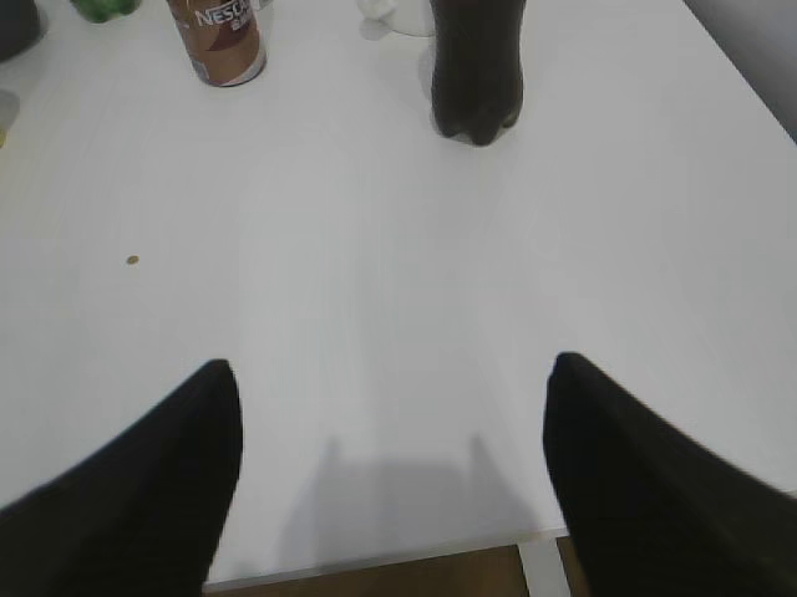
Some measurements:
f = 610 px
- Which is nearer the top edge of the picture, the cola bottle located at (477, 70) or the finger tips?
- The cola bottle located at (477, 70).
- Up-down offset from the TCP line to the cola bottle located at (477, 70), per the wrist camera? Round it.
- 4 cm up.
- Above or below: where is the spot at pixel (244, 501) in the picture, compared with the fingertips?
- Below.
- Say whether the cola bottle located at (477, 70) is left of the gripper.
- No.
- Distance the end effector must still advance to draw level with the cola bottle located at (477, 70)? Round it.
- ~25 cm.
